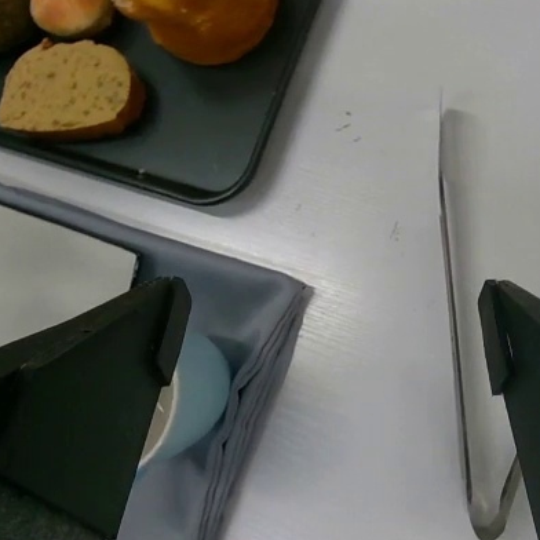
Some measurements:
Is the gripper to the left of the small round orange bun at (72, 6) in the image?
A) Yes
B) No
B
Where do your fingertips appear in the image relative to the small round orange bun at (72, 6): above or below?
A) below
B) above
A
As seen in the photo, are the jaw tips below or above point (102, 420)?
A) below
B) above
B
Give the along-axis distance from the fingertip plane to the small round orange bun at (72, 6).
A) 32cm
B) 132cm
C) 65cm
A
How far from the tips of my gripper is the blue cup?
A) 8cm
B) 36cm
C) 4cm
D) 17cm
D
